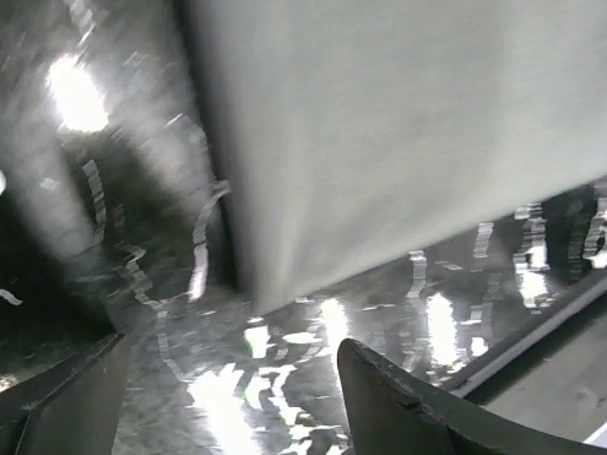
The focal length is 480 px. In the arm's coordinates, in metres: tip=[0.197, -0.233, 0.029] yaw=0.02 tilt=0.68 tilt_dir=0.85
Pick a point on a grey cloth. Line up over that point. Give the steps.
Grey cloth: pixel (385, 122)
Where the gripper would land: (202, 322)
Error right in the picture ≈ 0.065 m
Error up in the picture ≈ 0.066 m
Picture right, in the arm's axes = (cos(yaw), sin(yaw)) = (cos(0.02), sin(0.02)) = (1.000, 0.020)
Picture up, in the arm's axes = (-sin(yaw), cos(yaw)) = (-0.020, 1.000)
Move = error right × picture right + error up × picture up = 0.065 × (1.000, 0.020) + 0.066 × (-0.020, 1.000) = (0.064, 0.067) m
Target = tip + move = (0.197, -0.233) + (0.064, 0.067) = (0.261, -0.166) m
Distance to move = √(0.064² + 0.067²) = 0.093 m
Already lined up (within 0.02 m)? 0.093 ≥ 0.02, so no
